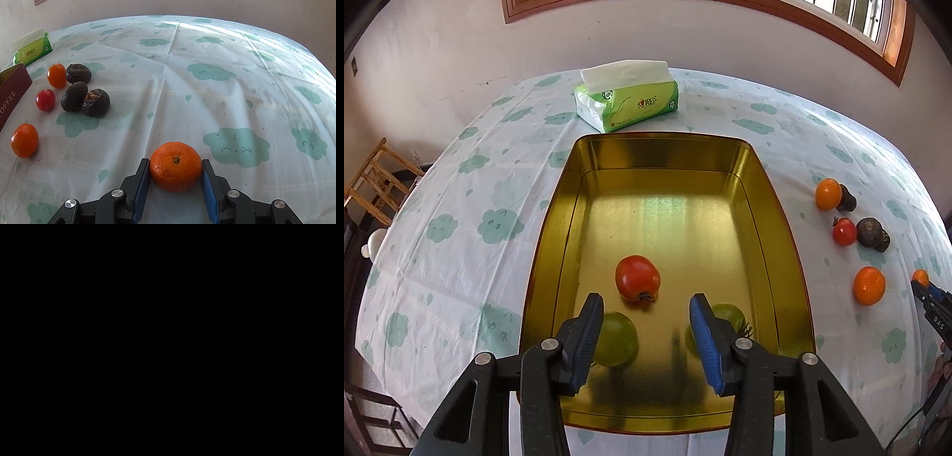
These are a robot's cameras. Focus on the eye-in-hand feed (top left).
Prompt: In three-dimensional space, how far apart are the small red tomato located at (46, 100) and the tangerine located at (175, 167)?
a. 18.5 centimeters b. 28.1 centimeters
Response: a

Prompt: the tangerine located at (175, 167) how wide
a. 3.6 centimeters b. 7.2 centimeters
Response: a

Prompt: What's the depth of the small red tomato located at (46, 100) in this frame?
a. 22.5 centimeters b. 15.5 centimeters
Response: b

